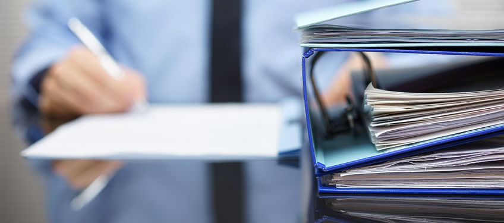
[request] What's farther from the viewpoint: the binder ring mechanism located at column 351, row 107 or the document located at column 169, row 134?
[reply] document
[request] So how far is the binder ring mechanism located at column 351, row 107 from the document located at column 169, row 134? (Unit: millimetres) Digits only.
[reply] 167
